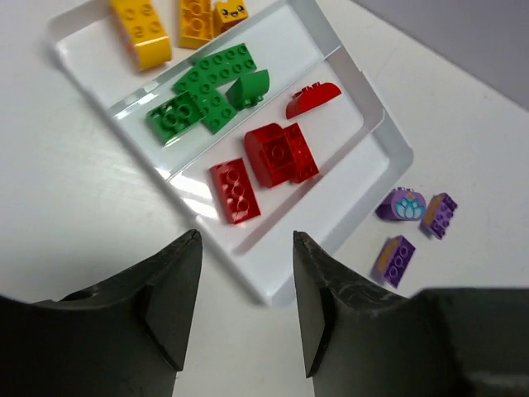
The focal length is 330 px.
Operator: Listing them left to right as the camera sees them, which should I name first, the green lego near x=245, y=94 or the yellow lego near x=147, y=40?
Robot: The yellow lego
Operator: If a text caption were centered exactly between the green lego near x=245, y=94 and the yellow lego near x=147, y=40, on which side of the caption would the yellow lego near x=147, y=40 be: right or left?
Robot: Left
